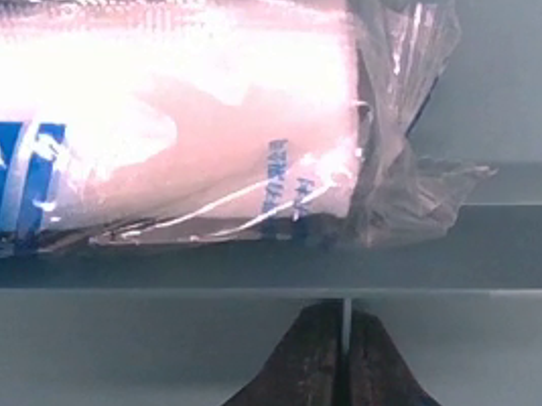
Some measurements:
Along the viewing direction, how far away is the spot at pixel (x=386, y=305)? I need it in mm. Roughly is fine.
About 143 mm.
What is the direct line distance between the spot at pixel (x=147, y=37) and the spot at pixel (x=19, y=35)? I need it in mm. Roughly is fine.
About 14 mm.
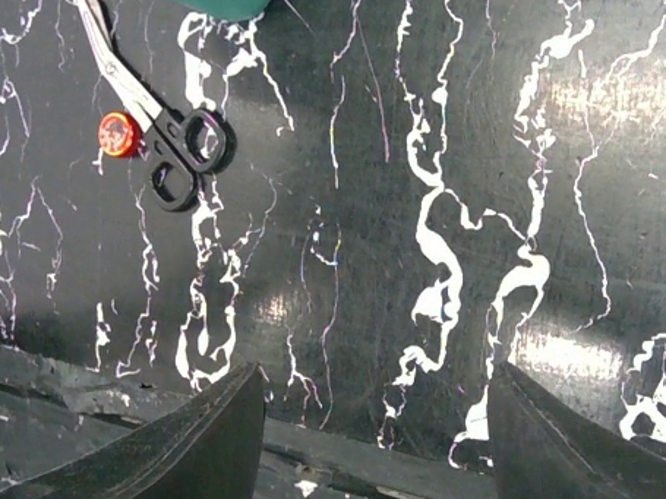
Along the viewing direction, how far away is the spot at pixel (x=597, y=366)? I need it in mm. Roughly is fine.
About 269 mm.
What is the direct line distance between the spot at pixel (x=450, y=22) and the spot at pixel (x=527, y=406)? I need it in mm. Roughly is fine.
About 227 mm.
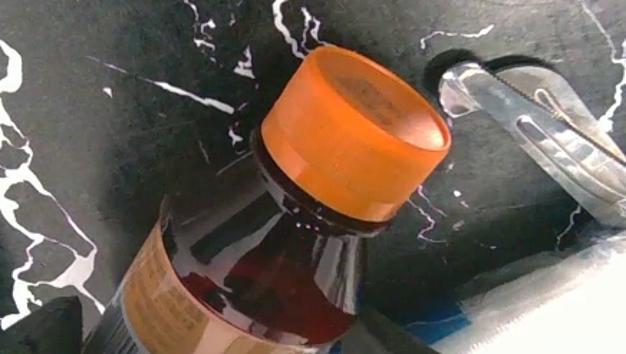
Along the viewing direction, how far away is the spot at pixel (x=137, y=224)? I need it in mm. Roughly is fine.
About 149 mm.
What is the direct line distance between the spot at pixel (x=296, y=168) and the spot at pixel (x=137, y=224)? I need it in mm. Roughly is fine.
About 63 mm.
